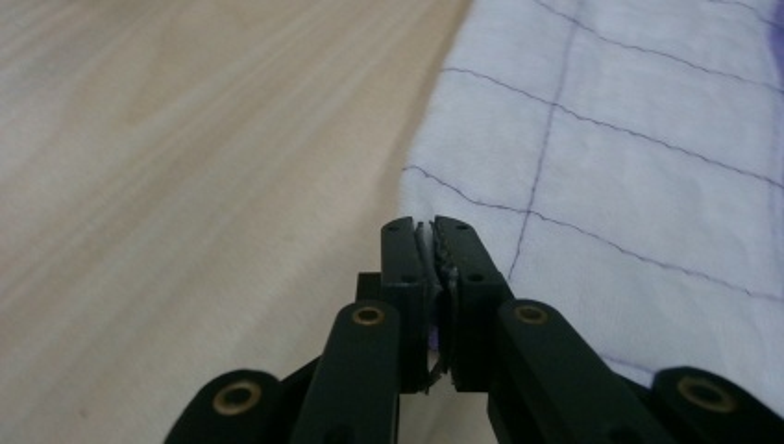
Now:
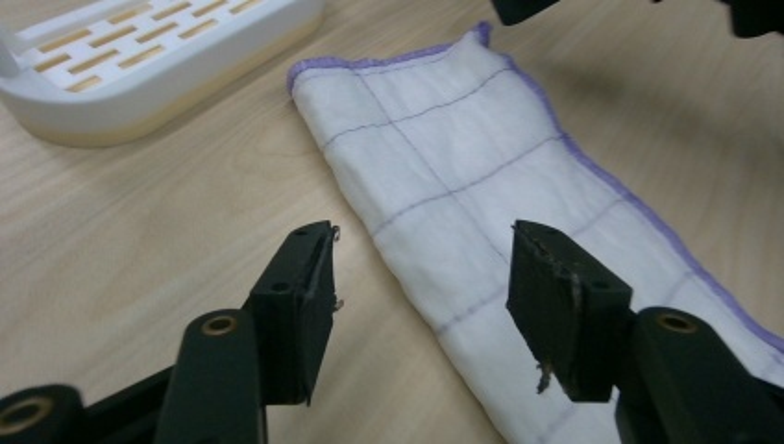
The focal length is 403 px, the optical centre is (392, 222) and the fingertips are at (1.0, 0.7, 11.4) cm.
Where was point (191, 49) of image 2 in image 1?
out of view
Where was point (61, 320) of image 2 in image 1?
[102, 125]
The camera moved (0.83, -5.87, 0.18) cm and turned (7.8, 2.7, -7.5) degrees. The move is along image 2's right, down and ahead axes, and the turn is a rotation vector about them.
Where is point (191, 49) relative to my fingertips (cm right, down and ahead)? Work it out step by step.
Match in image 1: out of view, so can't triangulate
Estimated depth ≈ 17.0 cm
Right of the camera ≈ -8.6 cm
Down from the camera ≈ -7.4 cm
From the fingertips = (right, down, depth) - fingertips = (-8.6, -7.4, 17.0) - (1.0, 0.7, 11.4) = (-9.6, -8.1, 5.6) cm
Is that point where the fingertips would close? no
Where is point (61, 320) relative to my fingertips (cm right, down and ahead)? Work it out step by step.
Match in image 1: (102, 125)
Lens distortion: small
Corrected for the turn = (102, 125) rotated by (-7.8, -2.7, 7.5) degrees = (93, 141)
Parallax in y = 141 - 320 = -179 px
Pixels from centre = 141 - 222 = -81 px
Depth = (focal length × move down - pixels from centre × move ahead) / parallax = (403 × (-5.87) - (-81) × 0.18) / (-179) = (-2365.61 - (-14.58)) / (-179) = -2351.03 / (-179) = 13.1 cm
Right of the camera ≈ -10.9 cm
Down from the camera ≈ 3.3 cm
From the fingertips = (right, down, depth) - fingertips = (-10.9, 3.3, 13.1) - (1.0, 0.7, 11.4) = (-11.9, 2.6, 1.7) cm
Is that point where the fingertips would close? no
